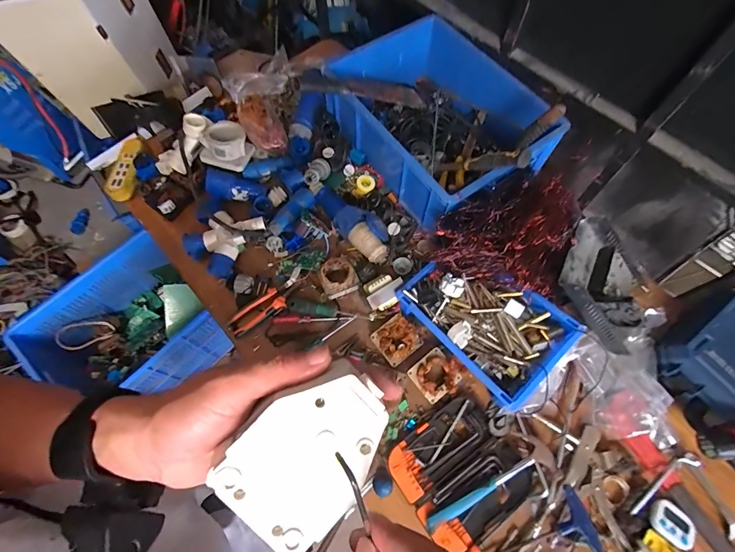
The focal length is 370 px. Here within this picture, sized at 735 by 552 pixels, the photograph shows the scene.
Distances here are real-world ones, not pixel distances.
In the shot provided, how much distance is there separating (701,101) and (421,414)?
827 mm

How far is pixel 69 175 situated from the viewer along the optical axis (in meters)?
1.72

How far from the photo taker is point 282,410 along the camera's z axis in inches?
7.44

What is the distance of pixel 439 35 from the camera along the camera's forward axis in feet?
3.19

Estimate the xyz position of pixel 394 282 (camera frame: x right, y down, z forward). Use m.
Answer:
(0.058, 0.014, 0.776)

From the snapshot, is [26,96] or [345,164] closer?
[345,164]

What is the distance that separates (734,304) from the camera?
723 mm

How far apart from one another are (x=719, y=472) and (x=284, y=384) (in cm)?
97.1

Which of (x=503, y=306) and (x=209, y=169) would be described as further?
(x=209, y=169)

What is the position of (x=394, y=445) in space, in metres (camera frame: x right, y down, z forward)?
(0.052, 0.330, 0.715)

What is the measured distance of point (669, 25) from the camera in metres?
0.73

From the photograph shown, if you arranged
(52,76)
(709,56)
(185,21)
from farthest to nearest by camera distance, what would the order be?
(185,21) > (52,76) > (709,56)

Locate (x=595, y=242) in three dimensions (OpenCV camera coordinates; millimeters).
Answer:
(482, -71, 774)

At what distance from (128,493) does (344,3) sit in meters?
2.02

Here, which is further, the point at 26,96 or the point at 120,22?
the point at 26,96

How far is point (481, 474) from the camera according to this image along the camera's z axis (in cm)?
67.9

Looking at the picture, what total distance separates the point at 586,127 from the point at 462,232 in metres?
0.54

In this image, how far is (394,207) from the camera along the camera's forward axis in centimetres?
90.5

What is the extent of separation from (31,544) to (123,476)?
78 millimetres

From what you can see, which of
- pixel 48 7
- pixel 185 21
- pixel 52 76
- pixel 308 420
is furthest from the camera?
pixel 185 21

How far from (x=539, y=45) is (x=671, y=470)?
925mm

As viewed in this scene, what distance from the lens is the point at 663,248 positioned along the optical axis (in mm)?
1154

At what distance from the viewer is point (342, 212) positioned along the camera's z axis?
83.7 cm
